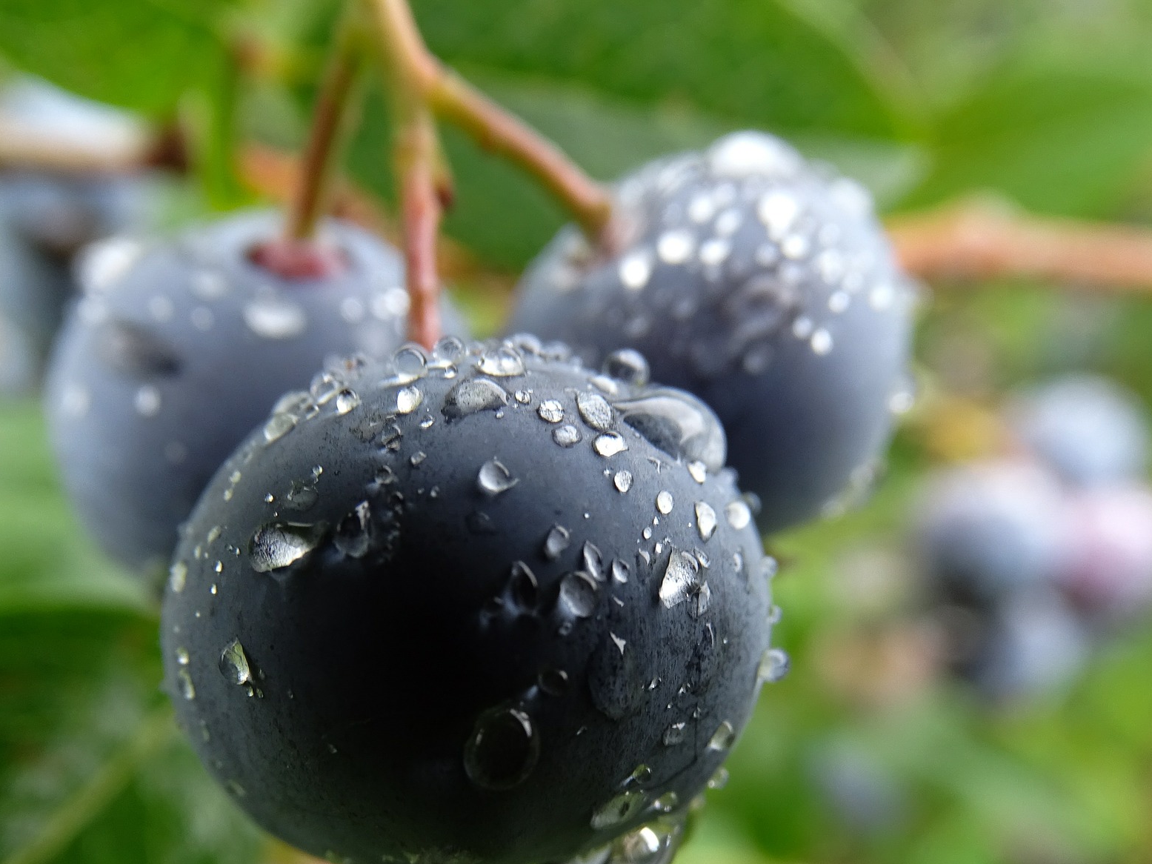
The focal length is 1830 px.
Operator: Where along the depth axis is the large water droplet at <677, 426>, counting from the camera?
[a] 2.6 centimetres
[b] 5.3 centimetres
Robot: b
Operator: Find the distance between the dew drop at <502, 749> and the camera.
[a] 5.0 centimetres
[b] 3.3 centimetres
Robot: a
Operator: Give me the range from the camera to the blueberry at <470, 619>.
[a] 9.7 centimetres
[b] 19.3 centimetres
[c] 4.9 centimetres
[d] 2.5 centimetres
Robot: c
